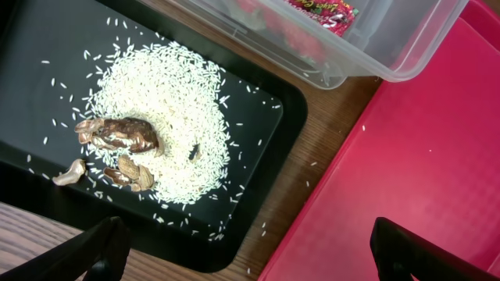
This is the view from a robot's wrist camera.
Question: Right or left: which way to slide the gripper toward the black tray at 269,148? Answer in a sentence.
Answer: Relative to the gripper, the black tray at 269,148 is on the right.

